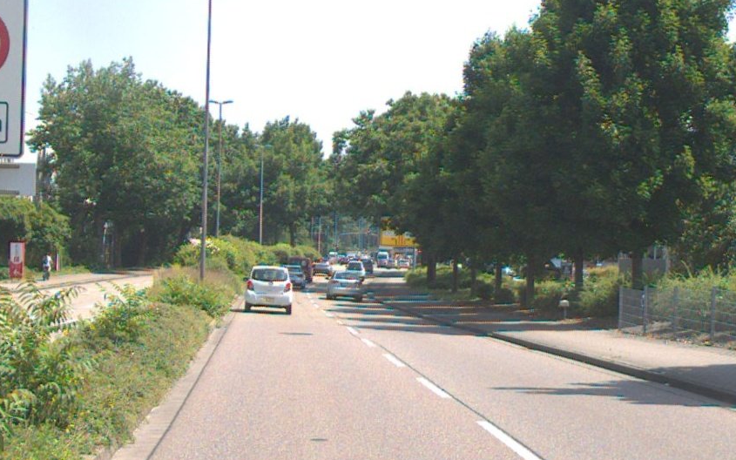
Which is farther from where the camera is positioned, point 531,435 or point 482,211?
point 482,211

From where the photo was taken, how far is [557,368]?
75.9 feet

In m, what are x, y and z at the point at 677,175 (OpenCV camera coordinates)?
(8.29, -1.38, 37.89)

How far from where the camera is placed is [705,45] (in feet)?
124

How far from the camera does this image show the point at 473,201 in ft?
153

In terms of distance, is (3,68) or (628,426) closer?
(3,68)

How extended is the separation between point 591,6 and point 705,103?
399 cm

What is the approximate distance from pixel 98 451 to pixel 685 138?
3059 centimetres

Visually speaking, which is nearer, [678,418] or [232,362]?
[678,418]

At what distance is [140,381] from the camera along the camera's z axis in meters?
14.9

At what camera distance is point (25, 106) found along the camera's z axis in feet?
36.3

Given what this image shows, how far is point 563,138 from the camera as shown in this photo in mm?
38575

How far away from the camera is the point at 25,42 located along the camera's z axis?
36.3 feet

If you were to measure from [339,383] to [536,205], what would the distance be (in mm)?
21454

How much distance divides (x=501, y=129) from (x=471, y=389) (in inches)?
897

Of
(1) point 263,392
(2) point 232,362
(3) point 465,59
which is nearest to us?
(1) point 263,392

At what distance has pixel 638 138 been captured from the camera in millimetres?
37390

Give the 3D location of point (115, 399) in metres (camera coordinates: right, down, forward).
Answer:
(-2.22, 1.42, 12.33)

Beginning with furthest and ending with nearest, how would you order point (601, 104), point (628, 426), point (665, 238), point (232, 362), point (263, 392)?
1. point (665, 238)
2. point (601, 104)
3. point (232, 362)
4. point (263, 392)
5. point (628, 426)

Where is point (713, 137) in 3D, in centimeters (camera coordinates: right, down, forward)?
(927, -236, 3788)

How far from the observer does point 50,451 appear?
950 centimetres

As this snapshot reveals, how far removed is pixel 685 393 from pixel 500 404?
11.1 feet

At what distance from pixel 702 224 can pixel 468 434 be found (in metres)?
28.5
